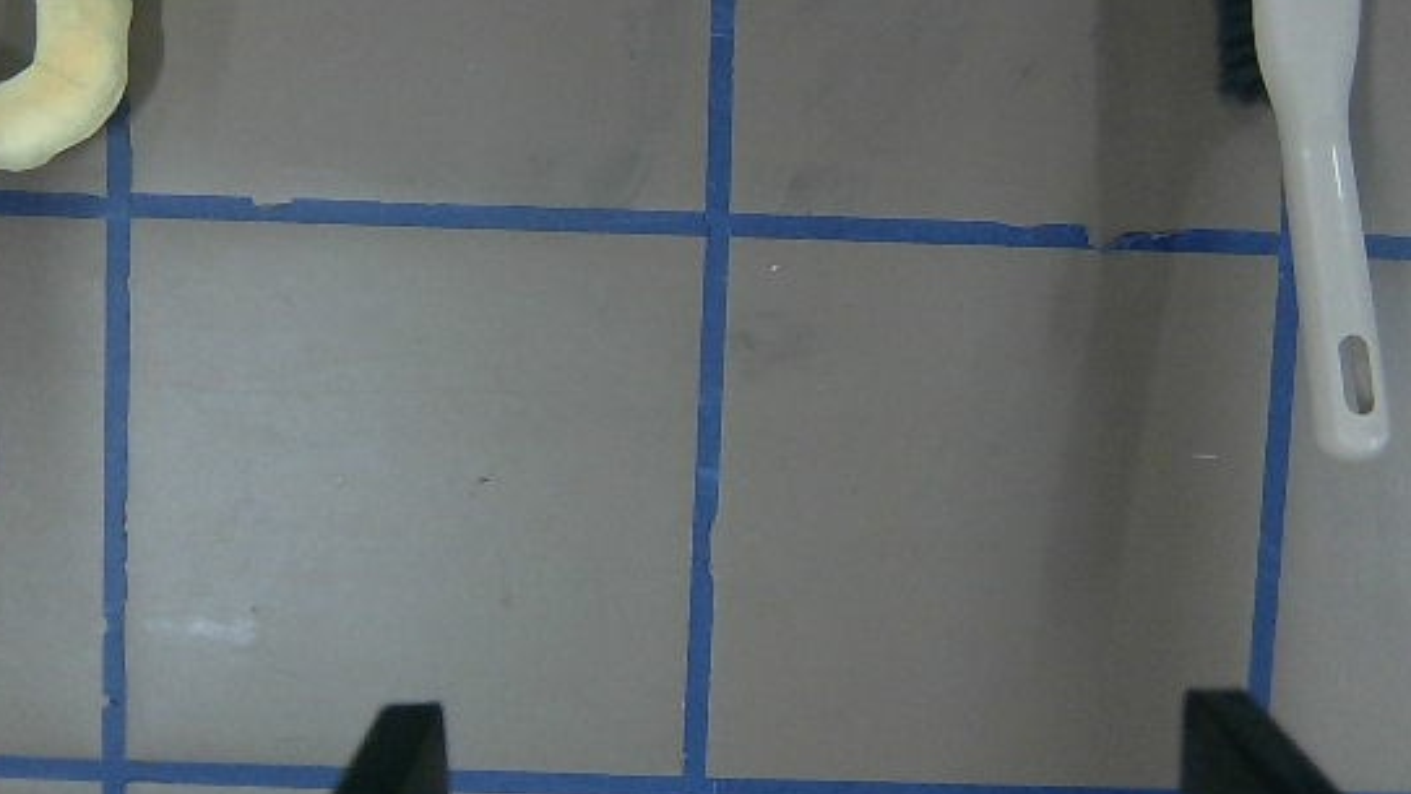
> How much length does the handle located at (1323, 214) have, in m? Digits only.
0.121
